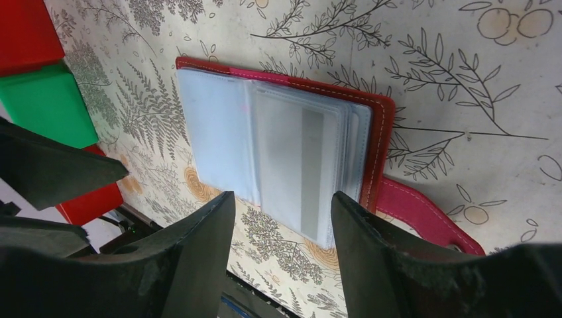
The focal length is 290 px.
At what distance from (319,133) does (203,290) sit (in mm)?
87

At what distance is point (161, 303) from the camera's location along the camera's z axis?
0.063 m

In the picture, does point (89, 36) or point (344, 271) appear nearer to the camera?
point (344, 271)

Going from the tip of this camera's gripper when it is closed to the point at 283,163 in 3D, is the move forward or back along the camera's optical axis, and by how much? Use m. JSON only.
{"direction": "forward", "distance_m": 0.021}

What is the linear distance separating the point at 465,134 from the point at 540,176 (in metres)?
0.029

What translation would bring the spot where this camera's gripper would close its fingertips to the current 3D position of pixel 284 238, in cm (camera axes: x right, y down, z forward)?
(0.2, 4.2, 7.8)

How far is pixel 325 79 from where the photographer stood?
0.142 metres

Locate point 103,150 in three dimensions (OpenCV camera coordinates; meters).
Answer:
(-0.277, -0.018, 0.436)

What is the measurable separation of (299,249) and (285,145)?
0.097 metres

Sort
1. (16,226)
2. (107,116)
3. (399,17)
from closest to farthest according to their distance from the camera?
1. (399,17)
2. (16,226)
3. (107,116)

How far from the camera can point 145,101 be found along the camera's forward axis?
0.273 m

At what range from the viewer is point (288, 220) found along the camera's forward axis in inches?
7.53

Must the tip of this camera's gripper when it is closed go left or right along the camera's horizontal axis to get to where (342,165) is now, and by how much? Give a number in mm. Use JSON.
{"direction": "right", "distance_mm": 31}

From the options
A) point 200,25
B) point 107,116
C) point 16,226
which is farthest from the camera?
point 107,116

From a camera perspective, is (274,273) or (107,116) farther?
(107,116)

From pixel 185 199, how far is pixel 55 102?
0.224 meters

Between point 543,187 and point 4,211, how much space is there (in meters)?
0.301

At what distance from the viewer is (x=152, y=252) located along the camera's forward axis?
0.071 meters

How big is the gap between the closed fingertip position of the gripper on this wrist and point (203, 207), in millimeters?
45

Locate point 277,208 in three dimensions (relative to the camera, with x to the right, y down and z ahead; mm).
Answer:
(-4, 31, 194)

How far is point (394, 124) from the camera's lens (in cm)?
13.0

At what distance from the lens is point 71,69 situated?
0.363m

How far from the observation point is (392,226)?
9.5cm

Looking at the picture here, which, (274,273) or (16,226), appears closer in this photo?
(16,226)

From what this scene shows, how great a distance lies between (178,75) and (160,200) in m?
0.224

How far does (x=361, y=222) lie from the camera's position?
9.8 centimetres

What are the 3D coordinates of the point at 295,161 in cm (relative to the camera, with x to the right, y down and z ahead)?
(0.7, -0.1, 16.3)
